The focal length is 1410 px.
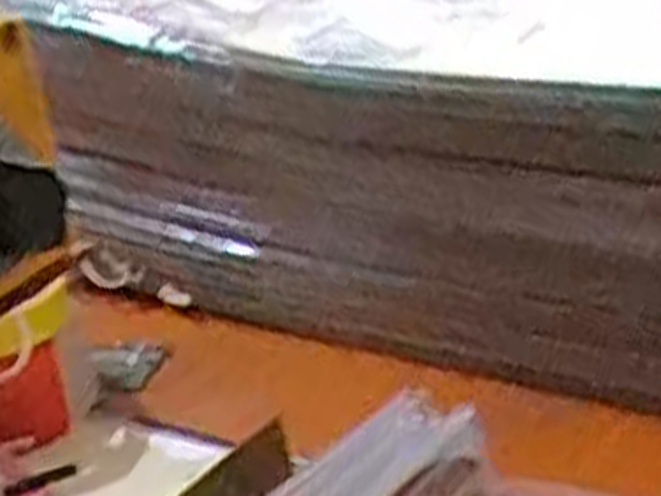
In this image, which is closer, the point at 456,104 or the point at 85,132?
the point at 456,104

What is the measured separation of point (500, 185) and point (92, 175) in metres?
0.29

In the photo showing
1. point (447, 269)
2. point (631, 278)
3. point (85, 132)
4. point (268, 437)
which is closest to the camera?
point (268, 437)

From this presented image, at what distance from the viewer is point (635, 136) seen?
600mm

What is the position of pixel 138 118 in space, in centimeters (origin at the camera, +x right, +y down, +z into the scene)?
(-11.2, -7.5, 82.8)

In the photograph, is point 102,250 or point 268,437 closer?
point 268,437

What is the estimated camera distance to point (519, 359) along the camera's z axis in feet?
2.41

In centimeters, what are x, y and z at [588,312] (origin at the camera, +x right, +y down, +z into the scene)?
(12.3, 3.1, 67.5)

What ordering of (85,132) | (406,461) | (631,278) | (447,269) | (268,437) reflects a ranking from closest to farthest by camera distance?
1. (406,461)
2. (268,437)
3. (631,278)
4. (447,269)
5. (85,132)

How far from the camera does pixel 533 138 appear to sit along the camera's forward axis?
0.64m

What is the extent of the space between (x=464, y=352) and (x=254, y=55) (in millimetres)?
195

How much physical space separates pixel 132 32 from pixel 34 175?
1.369ft

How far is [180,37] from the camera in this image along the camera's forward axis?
80.3 centimetres

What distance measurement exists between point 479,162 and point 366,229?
3.89 inches

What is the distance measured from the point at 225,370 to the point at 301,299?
61mm

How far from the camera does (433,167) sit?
70.1 centimetres

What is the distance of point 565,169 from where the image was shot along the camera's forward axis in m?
0.64

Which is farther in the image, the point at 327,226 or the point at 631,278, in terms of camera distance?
the point at 327,226

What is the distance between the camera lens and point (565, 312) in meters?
0.69

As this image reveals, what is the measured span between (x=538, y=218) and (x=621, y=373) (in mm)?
88

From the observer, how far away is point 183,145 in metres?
0.81

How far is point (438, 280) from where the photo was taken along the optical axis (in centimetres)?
73.1

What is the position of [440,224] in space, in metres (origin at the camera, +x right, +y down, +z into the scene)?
(0.055, -0.012, 0.714)
